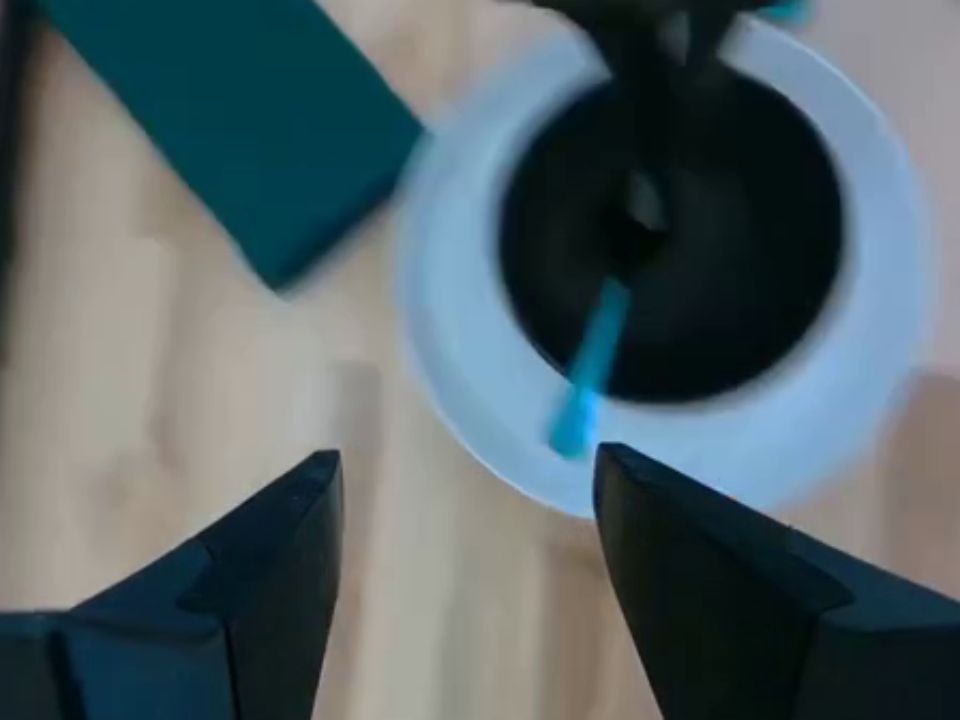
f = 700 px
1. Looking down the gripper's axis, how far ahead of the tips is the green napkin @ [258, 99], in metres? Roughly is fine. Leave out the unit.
0.30
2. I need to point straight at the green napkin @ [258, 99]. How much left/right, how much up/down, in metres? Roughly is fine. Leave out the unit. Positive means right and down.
-0.09, -0.06
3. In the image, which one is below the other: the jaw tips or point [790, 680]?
point [790, 680]
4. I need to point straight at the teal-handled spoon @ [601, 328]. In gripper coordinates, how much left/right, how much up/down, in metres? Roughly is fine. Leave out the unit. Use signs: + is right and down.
+0.08, +0.04
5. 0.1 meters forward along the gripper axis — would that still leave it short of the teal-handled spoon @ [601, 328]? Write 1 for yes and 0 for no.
1
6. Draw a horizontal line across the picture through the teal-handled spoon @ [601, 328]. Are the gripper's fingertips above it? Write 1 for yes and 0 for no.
0
